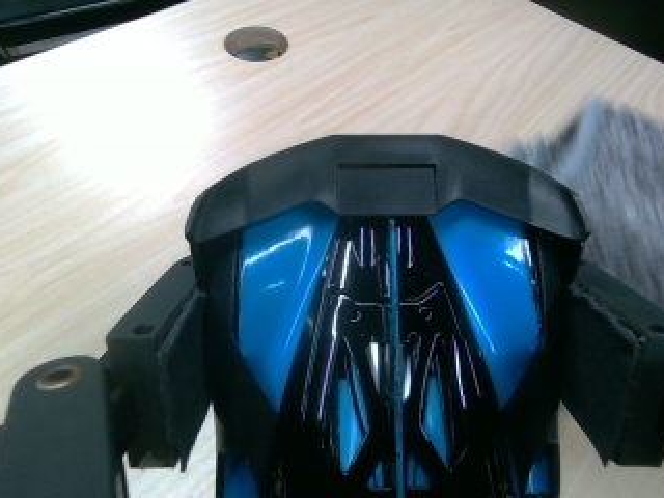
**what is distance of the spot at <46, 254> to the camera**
Measured from the camera, the spot at <46, 254> is 22.9 cm away.

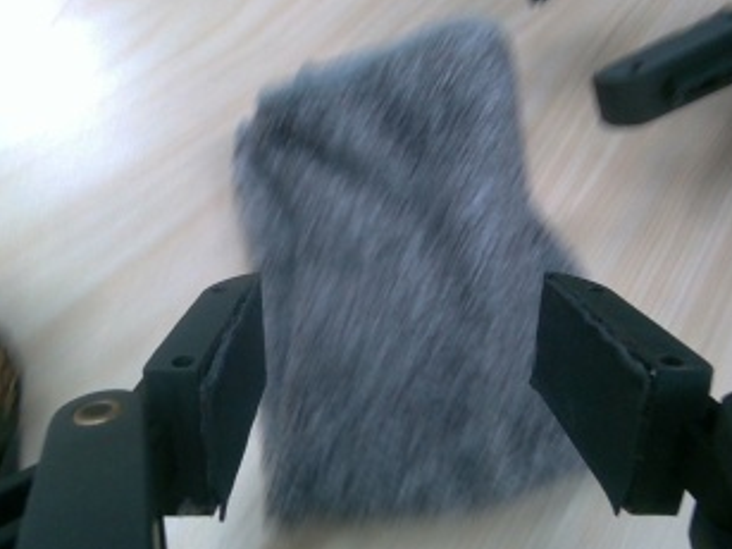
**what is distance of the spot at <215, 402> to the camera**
Measured from the camera, the spot at <215, 402> is 7.1 cm away.

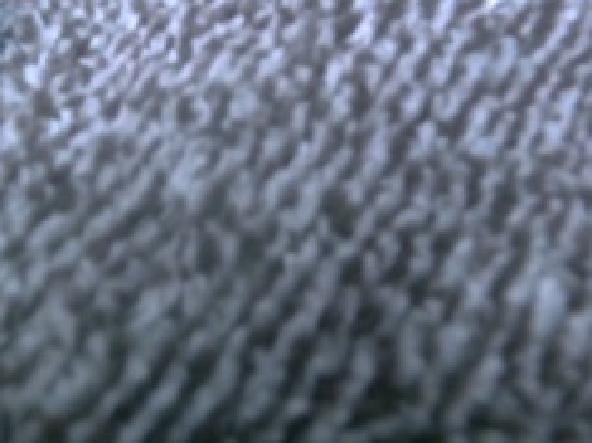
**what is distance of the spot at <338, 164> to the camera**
Measured from the camera, the spot at <338, 164> is 5.1 cm away.

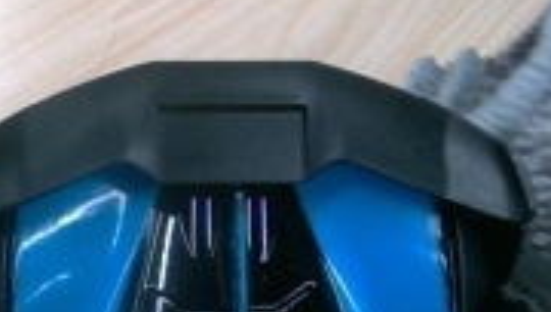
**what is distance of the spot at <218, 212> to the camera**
Measured from the camera, the spot at <218, 212> is 7.3 cm away.

